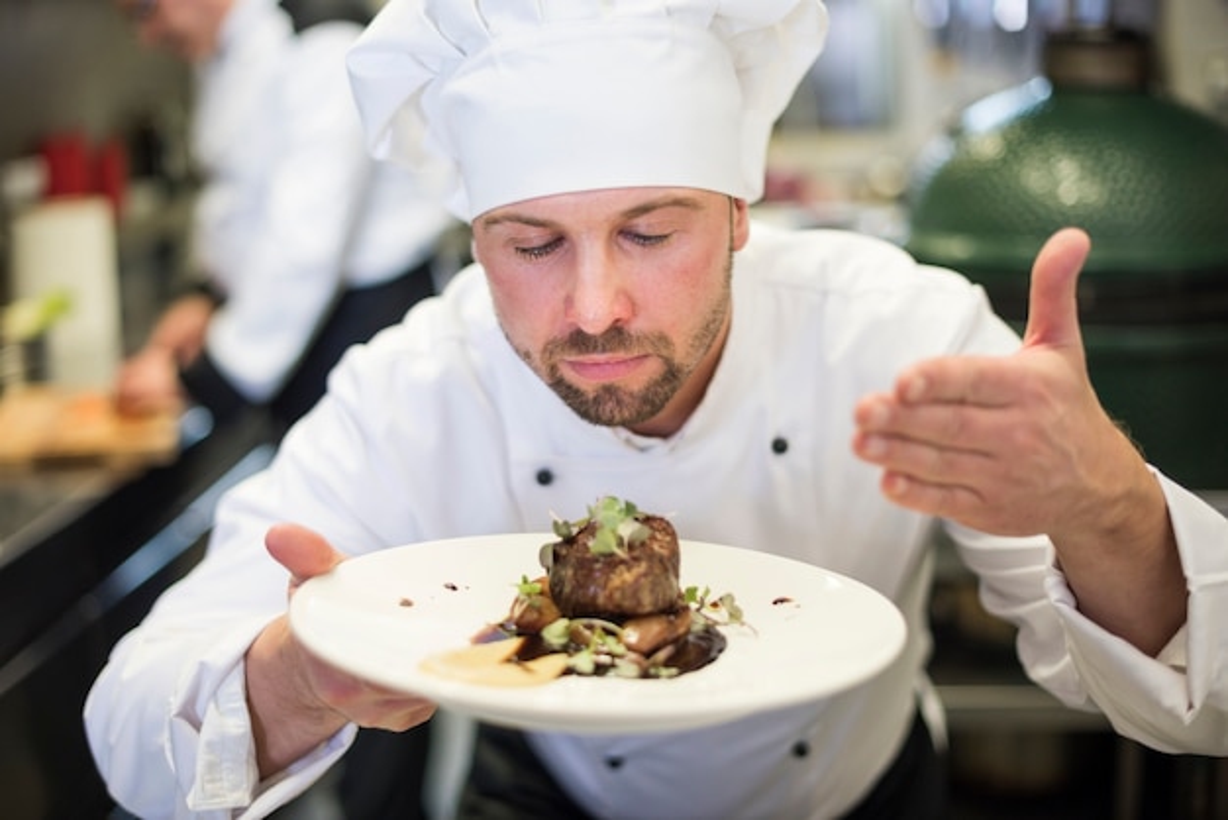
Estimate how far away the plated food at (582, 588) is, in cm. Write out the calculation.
Edge pixels: (425, 660), (715, 660)
Real size ≈ 22.3 cm
Apparent size = 715 − 425 = 290 px
Focal length ≈ 1470 px
Depth = focal length × real size ÷ apparent size = 1470 × 22.3 ÷ 290 = 113.0 cm
